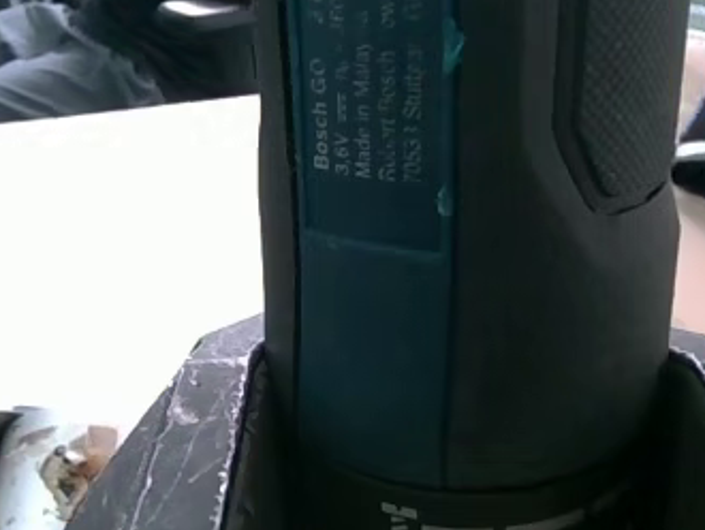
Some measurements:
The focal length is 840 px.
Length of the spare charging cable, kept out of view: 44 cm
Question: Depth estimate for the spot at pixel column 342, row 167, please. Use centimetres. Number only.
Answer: 6.5

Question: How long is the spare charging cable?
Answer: 44 cm

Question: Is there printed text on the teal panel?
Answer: Yes, there is pale printed text on it.

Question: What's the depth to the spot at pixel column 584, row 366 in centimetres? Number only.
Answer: 6.9

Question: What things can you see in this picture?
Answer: A dark Bosch tool with a teal panel, black gripper parts around it, a white surface, and some grey fabric in the background.

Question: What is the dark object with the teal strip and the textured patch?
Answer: A Bosch GO power tool

